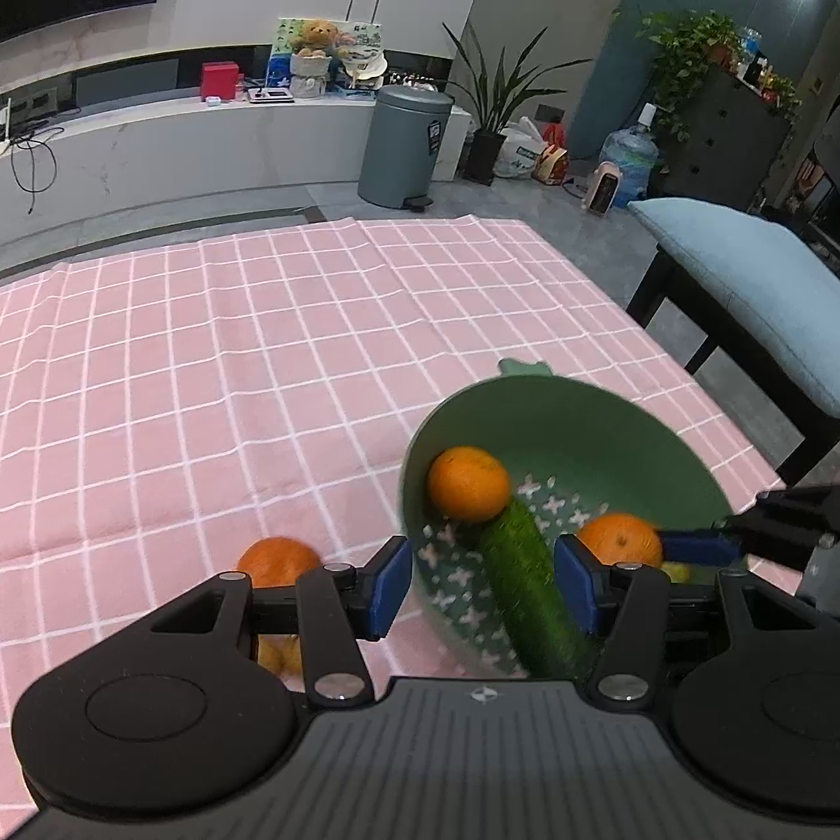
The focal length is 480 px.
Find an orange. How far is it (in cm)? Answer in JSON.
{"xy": [468, 483], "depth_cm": 24.5}
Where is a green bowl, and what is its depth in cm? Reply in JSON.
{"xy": [583, 453], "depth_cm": 32.0}
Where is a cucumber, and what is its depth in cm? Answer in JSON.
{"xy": [550, 645], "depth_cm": 17.3}
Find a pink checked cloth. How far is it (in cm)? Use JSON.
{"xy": [166, 409], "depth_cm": 28.6}
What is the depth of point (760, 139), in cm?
231.6
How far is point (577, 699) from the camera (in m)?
0.056
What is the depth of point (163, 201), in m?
1.191
